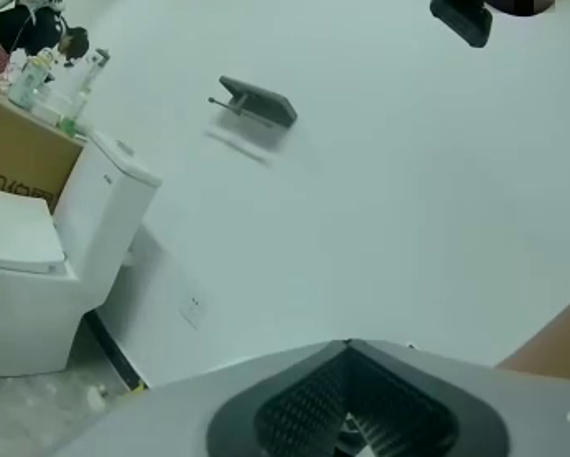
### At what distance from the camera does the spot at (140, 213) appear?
702 mm

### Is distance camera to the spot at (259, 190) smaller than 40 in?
yes

